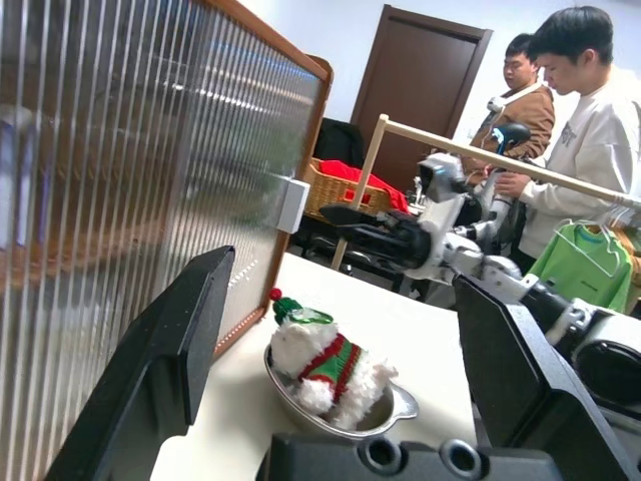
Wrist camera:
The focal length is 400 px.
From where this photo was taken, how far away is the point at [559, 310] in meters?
0.387
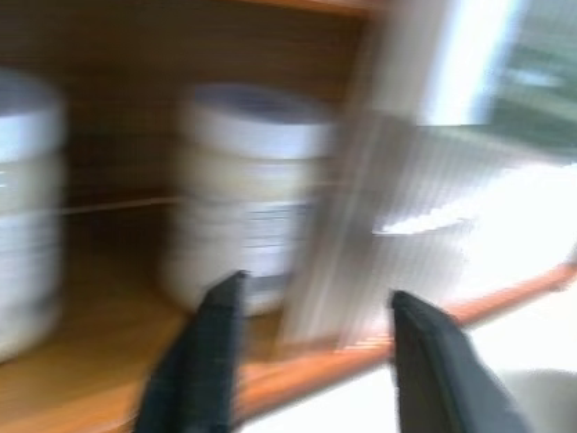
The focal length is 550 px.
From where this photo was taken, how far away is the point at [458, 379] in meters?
0.078
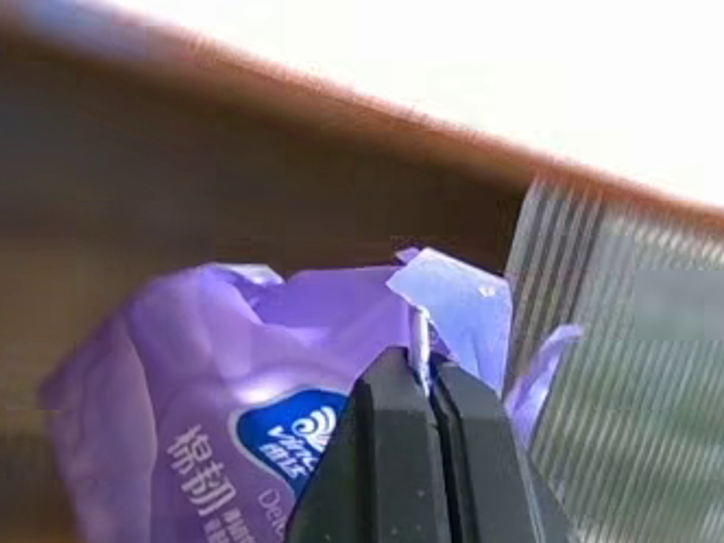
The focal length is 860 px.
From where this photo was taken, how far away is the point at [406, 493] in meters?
0.078
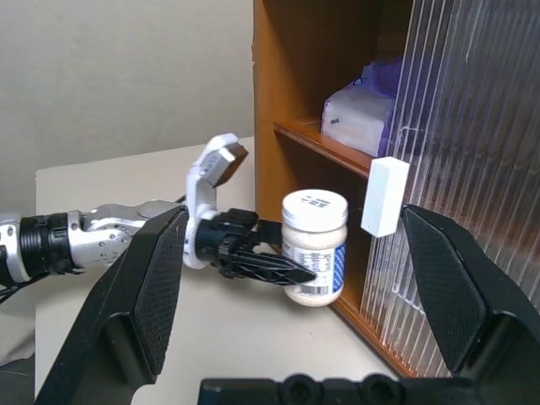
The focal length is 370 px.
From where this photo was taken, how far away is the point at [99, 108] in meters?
0.986
